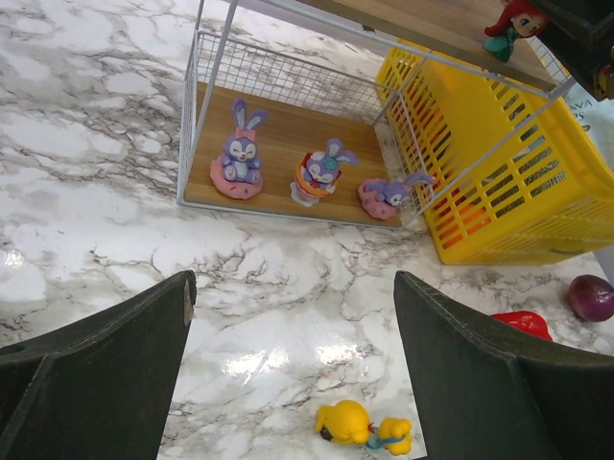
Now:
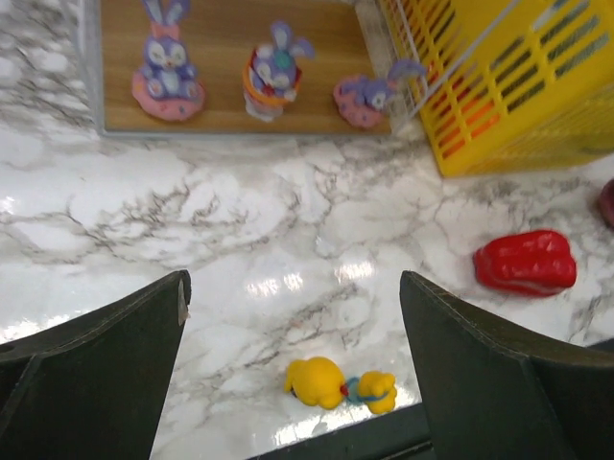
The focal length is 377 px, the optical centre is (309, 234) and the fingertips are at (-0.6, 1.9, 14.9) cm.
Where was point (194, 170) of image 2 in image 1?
[249, 238]
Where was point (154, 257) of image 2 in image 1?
[215, 305]
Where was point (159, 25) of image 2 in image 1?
[241, 129]
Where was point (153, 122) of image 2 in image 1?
[222, 198]
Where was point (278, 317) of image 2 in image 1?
[311, 367]
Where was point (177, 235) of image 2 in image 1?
[234, 289]
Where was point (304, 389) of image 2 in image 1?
[338, 425]
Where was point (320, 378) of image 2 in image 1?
[351, 416]
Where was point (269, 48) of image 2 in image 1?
[321, 154]
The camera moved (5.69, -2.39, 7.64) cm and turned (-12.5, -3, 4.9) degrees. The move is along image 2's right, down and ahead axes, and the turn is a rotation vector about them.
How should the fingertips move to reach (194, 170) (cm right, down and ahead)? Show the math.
In image 1: (249, 238)
Lens distortion: small
Without the rotation = (249, 238) rotated by (12.5, 3, -4.9) degrees = (265, 159)
Parallax in x = 265 − 194 = 71 px
Pixels from centre = 265 − 309 = -44 px
Depth = (focal length × move right − pixels from centre × move ahead) / parallax = (377 × 5.69 − (-44) × 7.64) / 71 = (2145.13 − (-336.16)) / 71 = 2481.29 / 71 = 34.9 cm
Right of the camera = (x − centre x) × depth / focal length = (194 − 309) × 34.9 / 377 = -10.6 cm
Down from the camera = (y − centre y) × depth / focal length = (170 − 234) × 34.9 / 377 = -5.9 cm
From the fingertips = (right, down, depth) − fingertips = (-10.6, -5.9, 34.9) − (-0.6, 1.9, 14.9) = (-10.0, -7.8, 20.0) cm
Between the fingers? no
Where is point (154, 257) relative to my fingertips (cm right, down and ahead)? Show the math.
In image 1: (215, 305)
Lens distortion: small
Without the rotation = (215, 305) rotated by (12.5, 3, -4.9) degrees = (240, 228)
Parallax in x = 240 − 154 = 86 px
Pixels from centre = 240 − 309 = -69 px
Depth = (focal length × move right − pixels from centre × move ahead) / parallax = (377 × 5.69 − (-69) × 7.64) / 86 = (2145.13 − (-527.16)) / 86 = 2672.29 / 86 = 31.1 cm
Right of the camera = (x − centre x) × depth / focal length = (154 − 309) × 31.1 / 377 = -12.8 cm
Down from the camera = (y − centre y) × depth / focal length = (257 − 234) × 31.1 / 377 = 1.9 cm
From the fingertips = (right, down, depth) − fingertips = (-12.8, 1.9, 31.1) − (-0.6, 1.9, 14.9) = (-12.2, 0.0, 16.2) cm
Between the fingers? no
